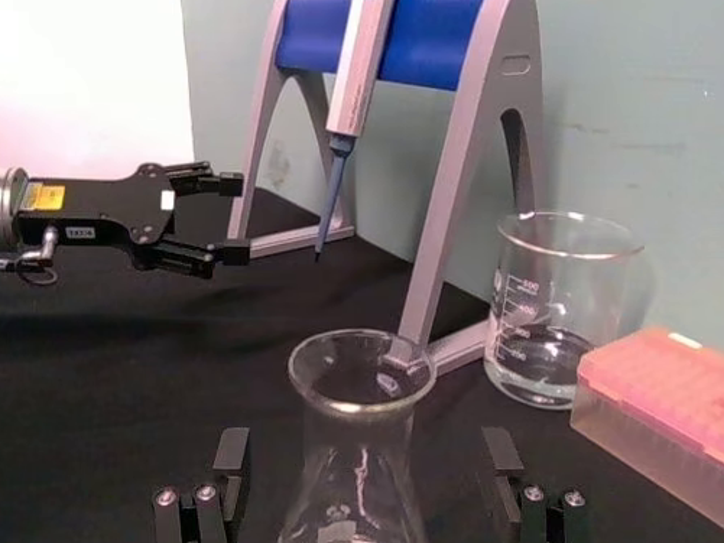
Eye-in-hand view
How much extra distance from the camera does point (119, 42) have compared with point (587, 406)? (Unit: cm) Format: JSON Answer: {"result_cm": 58.8}
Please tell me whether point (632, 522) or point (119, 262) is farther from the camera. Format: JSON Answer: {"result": "point (119, 262)"}
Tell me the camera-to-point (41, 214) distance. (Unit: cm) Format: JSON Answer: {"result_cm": 35.2}
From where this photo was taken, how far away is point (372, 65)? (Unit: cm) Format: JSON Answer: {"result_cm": 42.6}
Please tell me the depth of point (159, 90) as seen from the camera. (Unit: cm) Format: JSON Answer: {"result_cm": 101.8}
